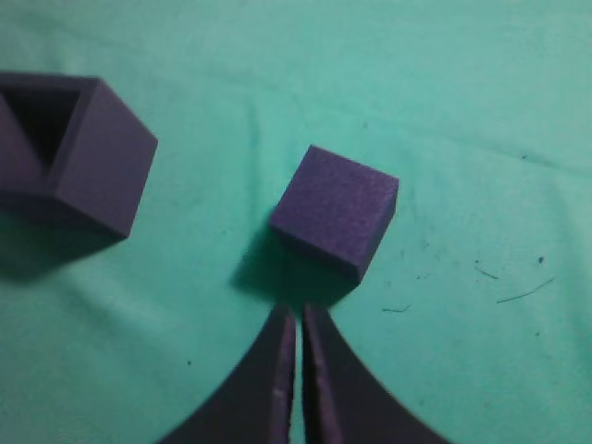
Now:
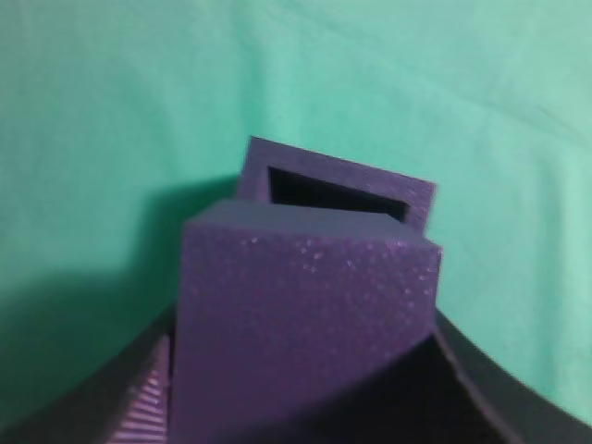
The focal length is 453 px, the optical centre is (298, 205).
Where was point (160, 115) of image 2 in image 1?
out of view
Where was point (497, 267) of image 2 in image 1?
[240, 178]
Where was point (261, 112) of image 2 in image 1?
hidden
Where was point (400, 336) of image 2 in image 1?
moved
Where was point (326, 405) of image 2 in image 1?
out of view
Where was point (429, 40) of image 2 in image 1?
[192, 32]
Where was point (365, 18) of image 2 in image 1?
[147, 24]
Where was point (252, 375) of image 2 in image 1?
out of view
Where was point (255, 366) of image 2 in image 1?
out of view
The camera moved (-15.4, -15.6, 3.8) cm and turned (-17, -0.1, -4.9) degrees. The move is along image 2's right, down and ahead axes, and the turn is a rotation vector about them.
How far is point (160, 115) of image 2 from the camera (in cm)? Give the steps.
Same point in image 1: out of view, so can't triangulate
Estimated depth ≈ 28.4 cm
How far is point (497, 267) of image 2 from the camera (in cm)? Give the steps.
Same point in image 1: (240, 178)
Lens distortion: small
With the camera's turn undone = (240, 178) rotated by (17, 0.1, 4.9) degrees = (246, 31)
Shift in x = 246 - 497 = -251 px
Pixels from centre = 246 - 298 = -52 px
Depth = (focal length × move right - pixels from centre × move ahead) / shift = (453 × (-15.4) - (-52) × 3.8) / (-251) = (-6976.2 - (-197.6)) / (-251) = -6778.6 / (-251) = 27.0 cm
